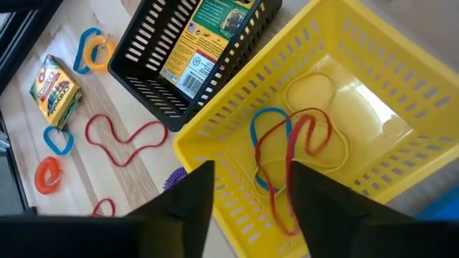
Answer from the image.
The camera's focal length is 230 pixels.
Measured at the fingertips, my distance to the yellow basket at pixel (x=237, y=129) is 0.103 metres.
